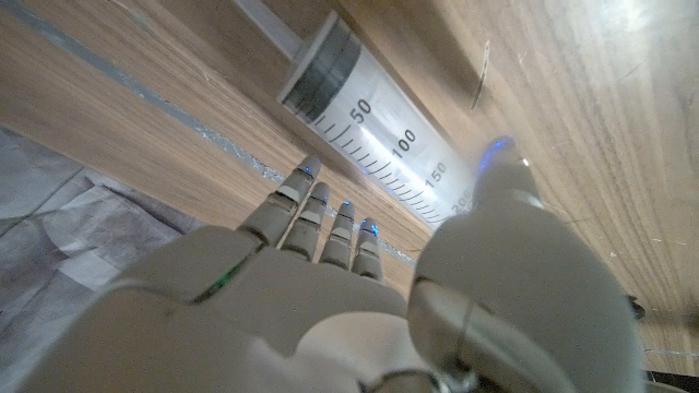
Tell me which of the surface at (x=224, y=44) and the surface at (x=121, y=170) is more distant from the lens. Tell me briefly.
the surface at (x=121, y=170)
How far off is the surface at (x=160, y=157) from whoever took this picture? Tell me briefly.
Its depth is about 28.3 cm.
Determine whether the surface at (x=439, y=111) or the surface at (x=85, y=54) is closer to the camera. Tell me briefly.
It looks like the surface at (x=439, y=111) is nearer.
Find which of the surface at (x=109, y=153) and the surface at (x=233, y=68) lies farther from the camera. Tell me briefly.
It's the surface at (x=109, y=153).
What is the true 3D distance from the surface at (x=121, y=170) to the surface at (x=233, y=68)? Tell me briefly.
About 29.3 cm, straight-line.
